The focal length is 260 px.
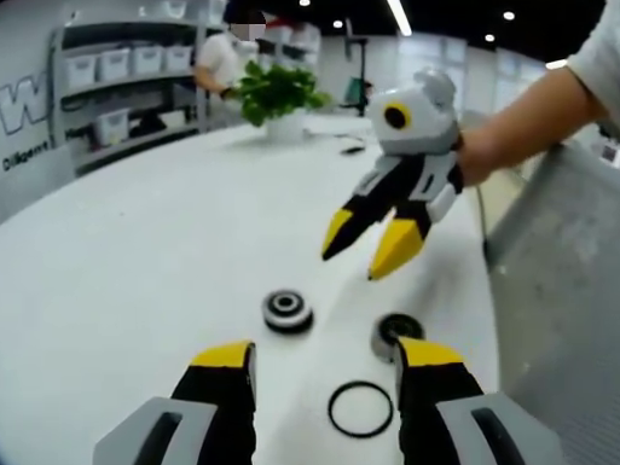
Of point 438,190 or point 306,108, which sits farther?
point 306,108

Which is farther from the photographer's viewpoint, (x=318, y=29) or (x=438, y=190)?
(x=318, y=29)

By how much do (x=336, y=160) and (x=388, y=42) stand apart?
5250mm

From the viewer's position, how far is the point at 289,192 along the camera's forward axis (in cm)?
46.5

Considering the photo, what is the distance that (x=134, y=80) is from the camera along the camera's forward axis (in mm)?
1451

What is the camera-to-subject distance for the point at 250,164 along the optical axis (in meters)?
0.640

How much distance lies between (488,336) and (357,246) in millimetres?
187

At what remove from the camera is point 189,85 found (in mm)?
2455

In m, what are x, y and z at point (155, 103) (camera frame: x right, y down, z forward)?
(-1.709, -1.386, 2.180)

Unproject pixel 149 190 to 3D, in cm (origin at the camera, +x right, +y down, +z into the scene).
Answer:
(-36.7, -9.3, 49.9)

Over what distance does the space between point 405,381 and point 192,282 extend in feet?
0.776

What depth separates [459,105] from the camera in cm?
398.8

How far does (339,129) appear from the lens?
1178 millimetres

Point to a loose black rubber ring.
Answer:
[360, 410]

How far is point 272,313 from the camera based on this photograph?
0.199m

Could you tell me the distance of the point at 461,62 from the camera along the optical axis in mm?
3574

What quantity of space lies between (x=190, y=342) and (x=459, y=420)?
0.202 m

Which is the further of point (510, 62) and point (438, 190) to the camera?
point (510, 62)
